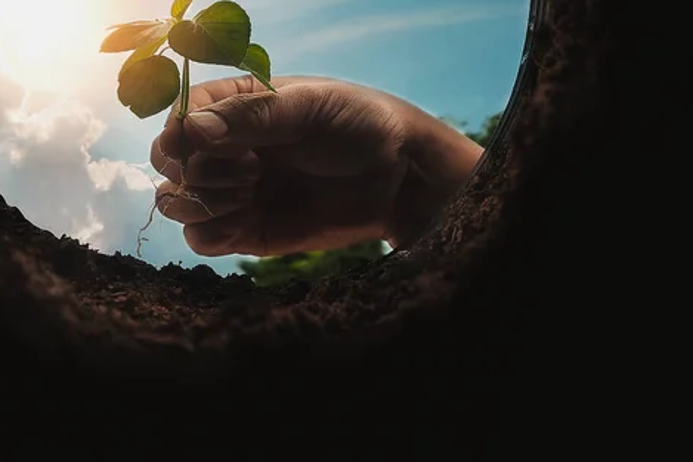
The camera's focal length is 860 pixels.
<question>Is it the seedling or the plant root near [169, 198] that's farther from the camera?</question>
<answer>plant root</answer>
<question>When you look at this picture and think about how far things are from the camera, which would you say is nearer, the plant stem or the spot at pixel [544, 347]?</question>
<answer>spot at pixel [544, 347]</answer>
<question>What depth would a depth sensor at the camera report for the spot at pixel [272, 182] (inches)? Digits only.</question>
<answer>13.7</answer>
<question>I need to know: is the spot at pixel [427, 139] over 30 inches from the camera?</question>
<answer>no</answer>
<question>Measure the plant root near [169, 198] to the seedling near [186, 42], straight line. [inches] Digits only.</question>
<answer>2.9</answer>
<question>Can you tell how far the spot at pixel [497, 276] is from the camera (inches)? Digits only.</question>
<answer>6.9</answer>
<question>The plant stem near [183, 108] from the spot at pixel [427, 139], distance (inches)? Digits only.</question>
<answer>4.1</answer>
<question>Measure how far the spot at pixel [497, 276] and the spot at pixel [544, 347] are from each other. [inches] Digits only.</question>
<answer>0.7</answer>
